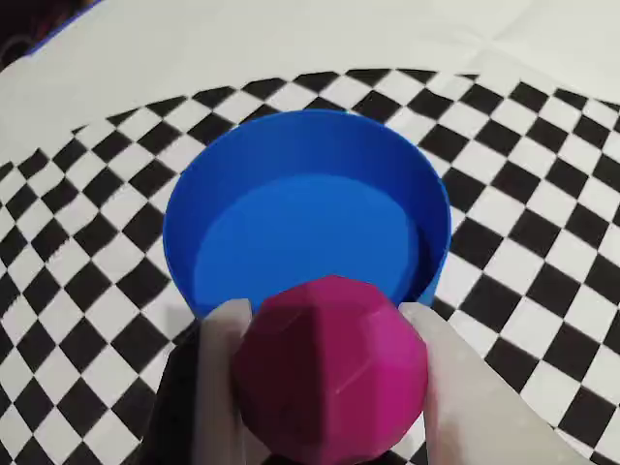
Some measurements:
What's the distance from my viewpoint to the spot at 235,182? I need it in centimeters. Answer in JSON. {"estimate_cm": 23.0}
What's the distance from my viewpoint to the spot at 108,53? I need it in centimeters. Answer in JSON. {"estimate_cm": 32.0}
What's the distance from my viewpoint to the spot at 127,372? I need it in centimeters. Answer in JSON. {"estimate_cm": 19.4}
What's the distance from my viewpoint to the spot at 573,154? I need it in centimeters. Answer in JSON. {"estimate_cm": 24.8}
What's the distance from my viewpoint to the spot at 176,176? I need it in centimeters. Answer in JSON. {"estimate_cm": 25.0}
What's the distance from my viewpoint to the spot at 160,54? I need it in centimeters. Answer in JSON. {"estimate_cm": 31.2}
